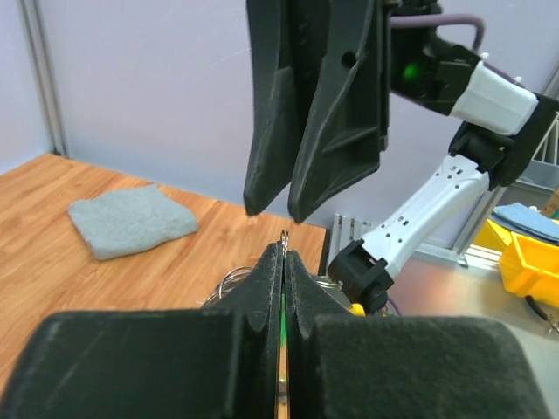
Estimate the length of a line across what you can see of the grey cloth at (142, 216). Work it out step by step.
True size ≈ 19.1 cm
Edge pixels: (81, 233), (183, 206)
Size in pixels = √((183 - 81)² + (233 - 206)²) = 106 px
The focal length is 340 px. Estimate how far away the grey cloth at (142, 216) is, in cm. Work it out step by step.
Depth = focal length · true size / size in pixels = 340 · 19.1 / 106 = 61.3 cm
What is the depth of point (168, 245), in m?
0.643
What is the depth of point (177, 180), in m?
0.865
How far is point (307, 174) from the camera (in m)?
0.153
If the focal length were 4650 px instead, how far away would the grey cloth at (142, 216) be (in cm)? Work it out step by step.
Depth = focal length · true size / size in pixels = 4650 · 19.1 / 106 = 837.9 cm
